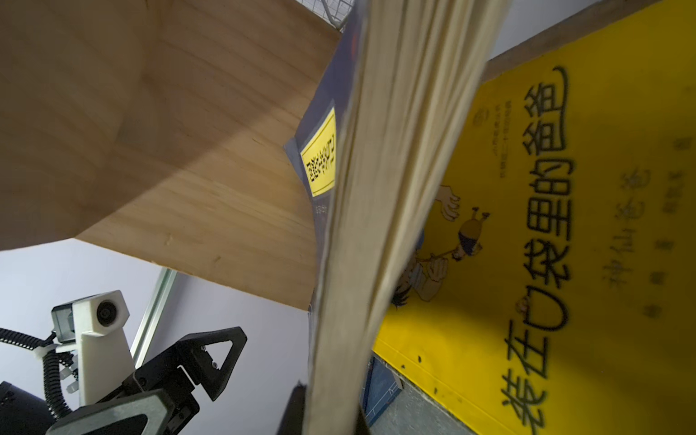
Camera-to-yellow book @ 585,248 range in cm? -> approximately 10.4 centimeters
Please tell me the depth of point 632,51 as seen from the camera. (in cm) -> approximately 11.0 centimeters
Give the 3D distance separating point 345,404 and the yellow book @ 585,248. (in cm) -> approximately 9.1 centimeters
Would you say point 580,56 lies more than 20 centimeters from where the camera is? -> nope
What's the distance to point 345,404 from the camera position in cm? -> approximately 5.9 centimeters
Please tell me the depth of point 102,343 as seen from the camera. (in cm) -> approximately 23.0 centimeters
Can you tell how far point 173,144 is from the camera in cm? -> approximately 19.1 centimeters
